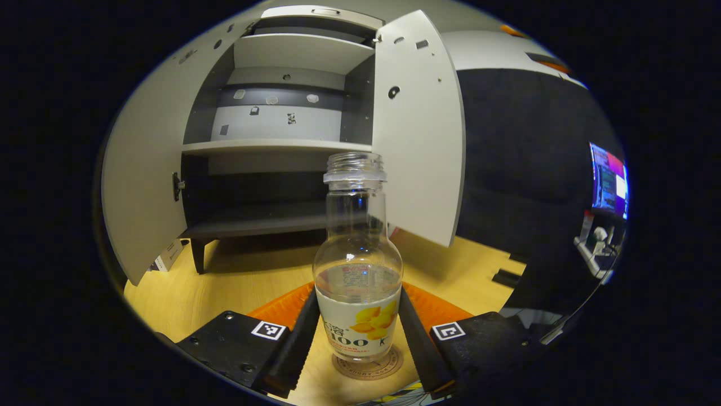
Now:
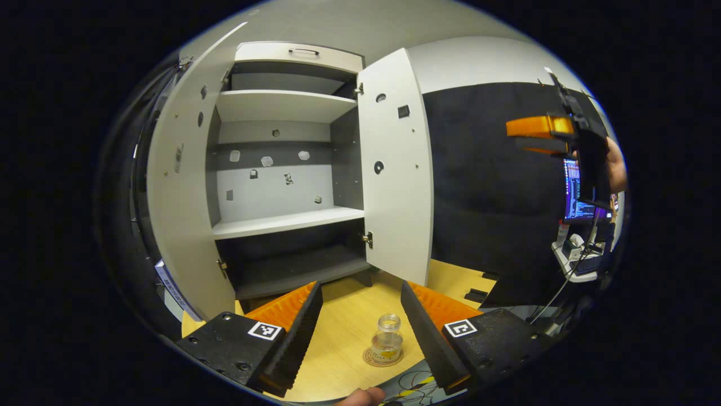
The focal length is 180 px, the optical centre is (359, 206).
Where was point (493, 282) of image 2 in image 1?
[523, 266]
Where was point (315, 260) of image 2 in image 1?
[302, 208]
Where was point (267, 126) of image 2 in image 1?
[279, 71]
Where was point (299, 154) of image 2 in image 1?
[308, 97]
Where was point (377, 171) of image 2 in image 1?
[392, 96]
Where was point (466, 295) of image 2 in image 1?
[494, 277]
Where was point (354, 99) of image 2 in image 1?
[371, 47]
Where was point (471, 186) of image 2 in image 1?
[494, 163]
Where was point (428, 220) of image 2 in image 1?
[458, 130]
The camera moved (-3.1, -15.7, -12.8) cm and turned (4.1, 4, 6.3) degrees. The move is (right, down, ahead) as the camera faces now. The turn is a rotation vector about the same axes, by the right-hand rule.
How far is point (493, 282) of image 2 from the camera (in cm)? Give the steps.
Same point in image 1: (523, 266)
Lens distortion: too large to triangulate
Depth ≈ 48.2 cm
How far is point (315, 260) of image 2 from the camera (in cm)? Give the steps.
Same point in image 1: (302, 208)
Lens distortion: too large to triangulate
Depth ≈ 60.2 cm
